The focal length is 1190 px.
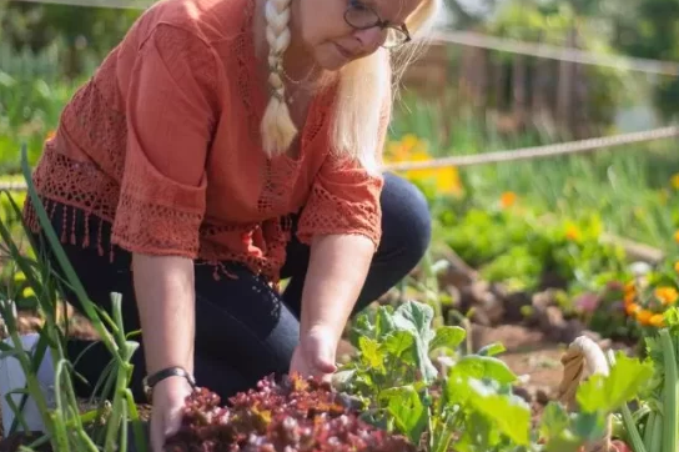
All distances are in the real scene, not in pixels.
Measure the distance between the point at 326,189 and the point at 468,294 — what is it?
6.33 ft

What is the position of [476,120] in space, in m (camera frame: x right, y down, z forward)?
(0.95, -0.73, 8.33)

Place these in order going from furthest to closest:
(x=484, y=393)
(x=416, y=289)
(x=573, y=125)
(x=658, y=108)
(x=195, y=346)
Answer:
(x=658, y=108), (x=573, y=125), (x=416, y=289), (x=195, y=346), (x=484, y=393)

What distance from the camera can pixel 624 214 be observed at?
543 centimetres

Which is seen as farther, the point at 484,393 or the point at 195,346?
the point at 195,346

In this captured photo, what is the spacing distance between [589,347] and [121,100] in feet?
3.30

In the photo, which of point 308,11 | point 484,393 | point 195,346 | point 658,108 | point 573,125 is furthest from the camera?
point 658,108

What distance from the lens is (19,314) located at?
3211mm

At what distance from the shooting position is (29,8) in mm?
8695

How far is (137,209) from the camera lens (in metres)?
2.05

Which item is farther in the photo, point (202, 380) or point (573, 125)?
point (573, 125)

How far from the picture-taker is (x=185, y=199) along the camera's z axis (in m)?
2.09

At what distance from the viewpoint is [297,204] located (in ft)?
8.42

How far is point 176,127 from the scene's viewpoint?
210 centimetres

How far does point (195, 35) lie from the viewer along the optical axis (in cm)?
217

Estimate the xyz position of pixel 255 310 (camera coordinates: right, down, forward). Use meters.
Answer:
(-0.18, 0.18, 2.51)

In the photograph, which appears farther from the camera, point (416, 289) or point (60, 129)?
point (416, 289)

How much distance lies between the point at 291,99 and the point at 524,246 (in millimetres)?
2597

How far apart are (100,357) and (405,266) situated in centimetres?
75

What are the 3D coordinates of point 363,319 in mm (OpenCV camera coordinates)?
(45, 170, 2182)

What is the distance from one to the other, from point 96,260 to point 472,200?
3332 millimetres

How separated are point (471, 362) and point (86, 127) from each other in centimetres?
97

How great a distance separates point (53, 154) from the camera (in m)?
2.48
